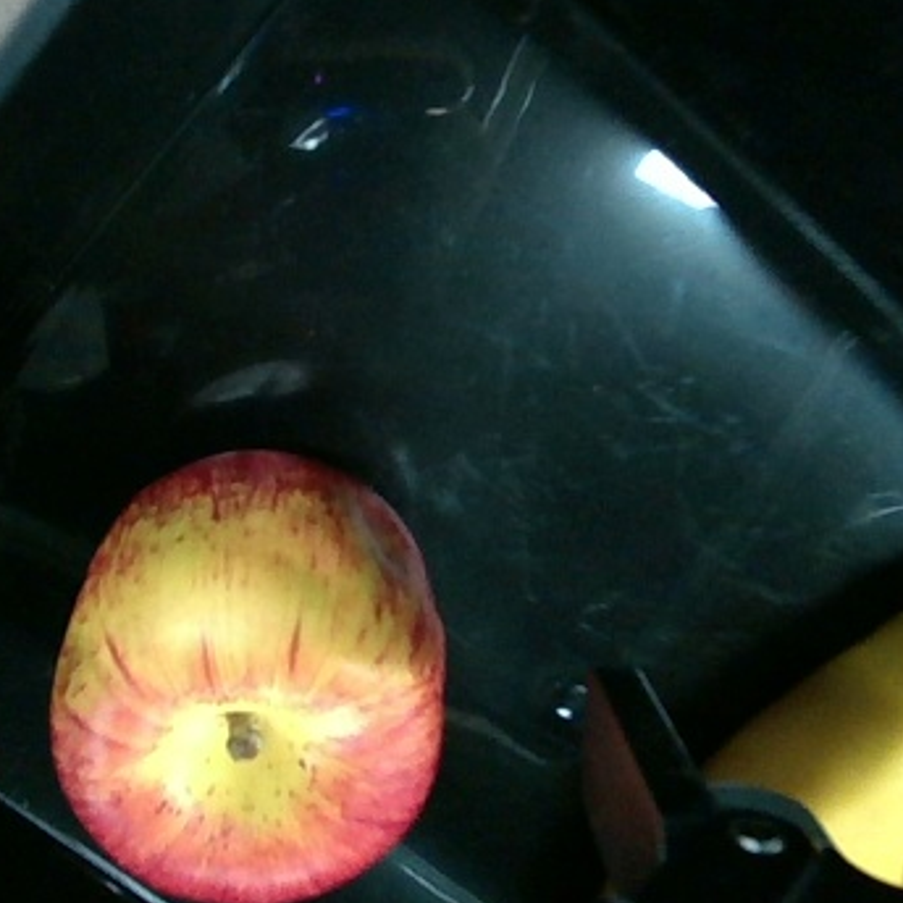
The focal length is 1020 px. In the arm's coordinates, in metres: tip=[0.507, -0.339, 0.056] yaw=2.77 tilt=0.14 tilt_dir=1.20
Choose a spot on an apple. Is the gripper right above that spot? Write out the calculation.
Apple: at (250, 675)
Going straight down, the gripper lands at: (285, 723)
Error right in the image ≈ -0.005 m
Error up in the image ≈ 0.011 m
Image right, in the arm's axes = (cos(yaw), sin(yaw)) = (cos(2.77), sin(2.77)) = (-0.932, 0.363)
Image up, in the arm's axes = (-sin(yaw), cos(yaw)) = (-0.363, -0.932)
Move = error right × image right + error up × image up = -0.005 × (-0.932, 0.363) + 0.011 × (-0.363, -0.932) = (0.001, -0.012) m
Goal = tip + move = (0.507, -0.339) + (0.001, -0.012) = (0.508, -0.351) m
Length of the move = √(0.001² + (-0.012)²) = 0.012 m
Lined up (within 0.02 m)? 0.012 < 0.02, so yes
